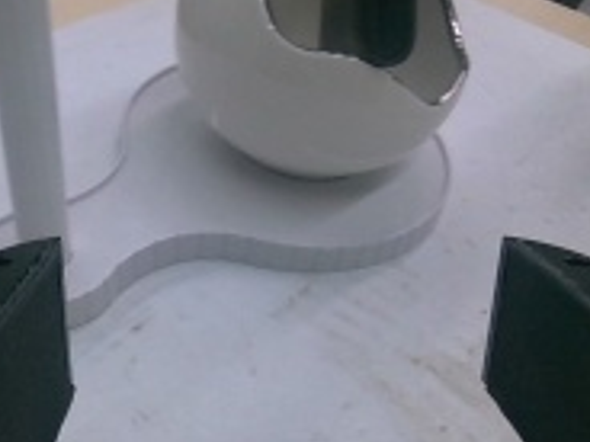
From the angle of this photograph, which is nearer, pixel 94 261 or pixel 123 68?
pixel 94 261

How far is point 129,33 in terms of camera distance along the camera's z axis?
44.1cm

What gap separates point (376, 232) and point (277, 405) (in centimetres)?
10.1

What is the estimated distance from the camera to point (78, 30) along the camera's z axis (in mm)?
435

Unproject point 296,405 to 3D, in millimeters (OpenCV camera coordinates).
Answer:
(0, 69, 257)

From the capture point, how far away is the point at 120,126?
35.3 centimetres

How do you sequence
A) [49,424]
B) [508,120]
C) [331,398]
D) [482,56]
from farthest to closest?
[482,56]
[508,120]
[331,398]
[49,424]

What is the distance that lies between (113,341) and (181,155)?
0.356 feet

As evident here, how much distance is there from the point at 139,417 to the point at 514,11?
478mm

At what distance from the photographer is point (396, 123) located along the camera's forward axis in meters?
0.29

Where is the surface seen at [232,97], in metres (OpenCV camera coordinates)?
(-0.027, -0.051, 0.294)

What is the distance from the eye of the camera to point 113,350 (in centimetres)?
25.9

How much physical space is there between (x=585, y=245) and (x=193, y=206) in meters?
0.20

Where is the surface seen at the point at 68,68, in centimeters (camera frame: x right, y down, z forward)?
(-13.1, -8.8, 39.9)

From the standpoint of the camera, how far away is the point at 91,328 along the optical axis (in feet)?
0.87

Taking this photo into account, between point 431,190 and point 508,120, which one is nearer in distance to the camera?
point 431,190

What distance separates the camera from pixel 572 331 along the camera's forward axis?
9.1cm

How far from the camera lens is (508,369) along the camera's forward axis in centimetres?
10.9

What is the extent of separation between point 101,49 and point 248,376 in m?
0.25

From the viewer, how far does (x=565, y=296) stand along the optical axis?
9.3 centimetres

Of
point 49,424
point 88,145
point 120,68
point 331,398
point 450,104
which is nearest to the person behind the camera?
point 49,424

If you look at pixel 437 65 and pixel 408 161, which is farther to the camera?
pixel 408 161

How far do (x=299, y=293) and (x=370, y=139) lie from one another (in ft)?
0.23
